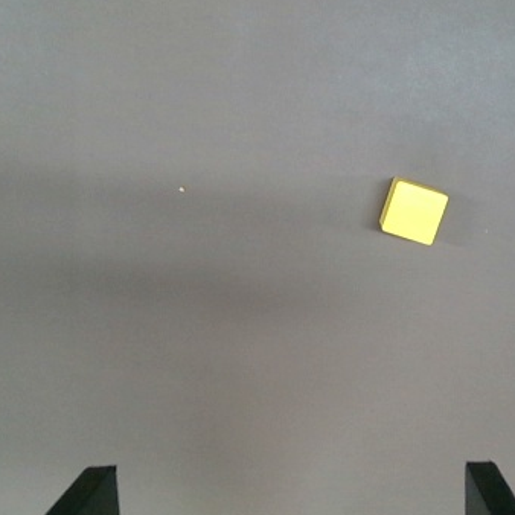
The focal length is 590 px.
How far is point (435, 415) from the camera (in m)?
0.646
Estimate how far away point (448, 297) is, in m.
0.615
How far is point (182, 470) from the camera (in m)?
0.674
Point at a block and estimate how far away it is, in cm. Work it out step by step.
Location: (415, 212)
Endpoints: (384, 203), (441, 220)
Apparent size = sqrt((441 - 384)^2 + (220 - 203)^2) = 59 px
Physical size: about 5.5 cm
Distance from the camera = focal length * physical size / apparent size = 590 * 5.5 / 59 = 55.0 cm
